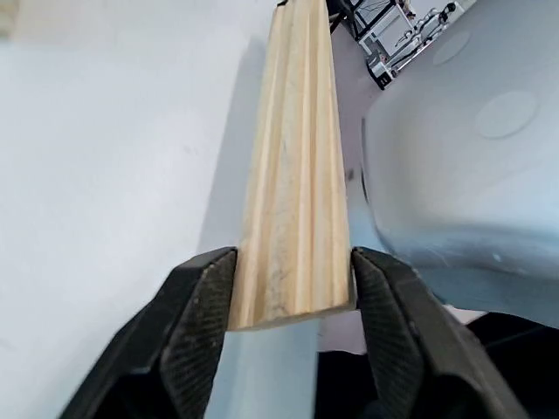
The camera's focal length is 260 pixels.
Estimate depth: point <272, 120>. About 0.130 metres.
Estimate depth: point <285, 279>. About 0.090 metres.
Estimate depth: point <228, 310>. About 0.088 metres.
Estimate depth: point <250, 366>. About 0.120 metres.
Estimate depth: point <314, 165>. About 0.113 metres.
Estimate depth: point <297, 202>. About 0.103 metres.
